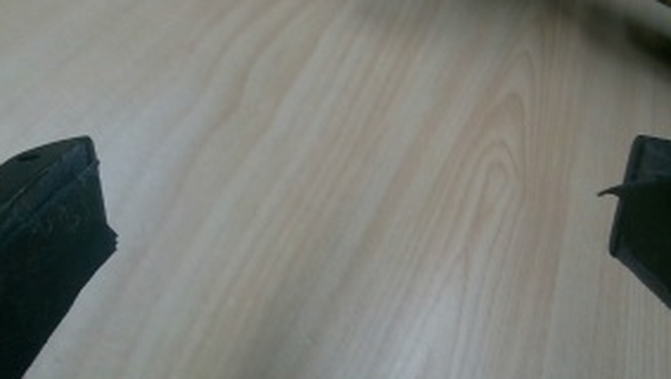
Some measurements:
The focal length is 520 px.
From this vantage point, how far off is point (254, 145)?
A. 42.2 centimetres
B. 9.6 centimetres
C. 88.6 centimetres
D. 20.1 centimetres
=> D
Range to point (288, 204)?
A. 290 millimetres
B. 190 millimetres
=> B
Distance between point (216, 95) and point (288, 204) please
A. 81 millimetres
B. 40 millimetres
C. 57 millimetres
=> C
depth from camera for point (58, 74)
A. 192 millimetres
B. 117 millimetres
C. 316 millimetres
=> A
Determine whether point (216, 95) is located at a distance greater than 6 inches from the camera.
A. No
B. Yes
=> B
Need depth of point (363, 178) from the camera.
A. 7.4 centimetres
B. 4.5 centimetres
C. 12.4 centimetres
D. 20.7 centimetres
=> D
